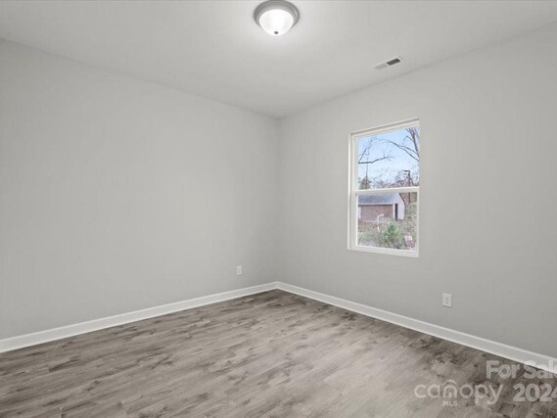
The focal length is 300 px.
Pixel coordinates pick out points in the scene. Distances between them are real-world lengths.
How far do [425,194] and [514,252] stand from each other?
91cm

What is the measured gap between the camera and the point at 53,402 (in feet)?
6.28

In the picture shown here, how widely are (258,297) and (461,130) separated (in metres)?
3.19

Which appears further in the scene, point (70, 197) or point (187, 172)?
point (187, 172)

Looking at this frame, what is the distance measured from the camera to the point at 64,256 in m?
2.91

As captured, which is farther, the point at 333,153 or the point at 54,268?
the point at 333,153

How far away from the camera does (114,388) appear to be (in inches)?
81.9

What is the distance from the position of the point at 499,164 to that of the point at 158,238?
3.56m

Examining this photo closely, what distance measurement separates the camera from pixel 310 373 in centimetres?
230

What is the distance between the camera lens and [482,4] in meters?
2.23

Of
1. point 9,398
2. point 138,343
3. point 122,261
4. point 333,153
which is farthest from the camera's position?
point 333,153

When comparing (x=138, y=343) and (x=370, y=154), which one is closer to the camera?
(x=138, y=343)

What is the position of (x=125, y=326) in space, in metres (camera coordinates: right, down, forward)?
(-1.63, 1.25, 3.17)

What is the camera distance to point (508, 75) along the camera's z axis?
2.62 metres

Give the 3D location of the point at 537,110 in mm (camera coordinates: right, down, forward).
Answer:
(2105, -803, 2476)

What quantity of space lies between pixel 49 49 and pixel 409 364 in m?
4.24

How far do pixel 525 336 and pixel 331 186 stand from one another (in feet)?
8.08

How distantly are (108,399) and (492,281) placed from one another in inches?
124

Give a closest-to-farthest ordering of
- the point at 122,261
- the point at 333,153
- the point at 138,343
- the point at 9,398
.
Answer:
the point at 9,398 → the point at 138,343 → the point at 122,261 → the point at 333,153

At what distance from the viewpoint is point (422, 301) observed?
3135mm

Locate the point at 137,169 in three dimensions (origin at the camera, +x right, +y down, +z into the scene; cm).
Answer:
(-161, -44, 339)

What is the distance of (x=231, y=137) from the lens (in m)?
4.29

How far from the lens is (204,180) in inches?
157
